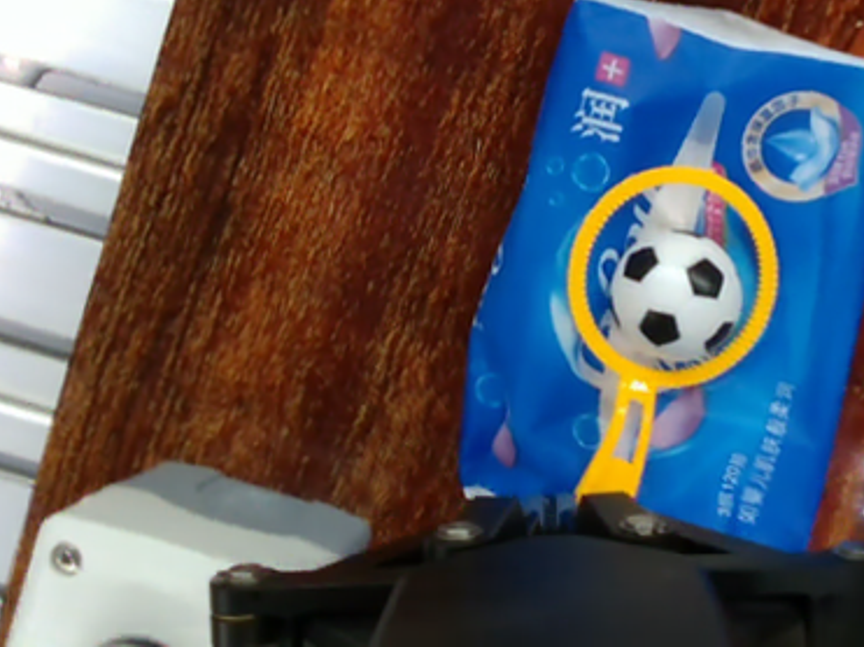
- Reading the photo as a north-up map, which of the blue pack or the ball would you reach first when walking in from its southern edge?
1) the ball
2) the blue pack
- 1)
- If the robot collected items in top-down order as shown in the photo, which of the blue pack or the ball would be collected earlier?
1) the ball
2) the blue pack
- 2)
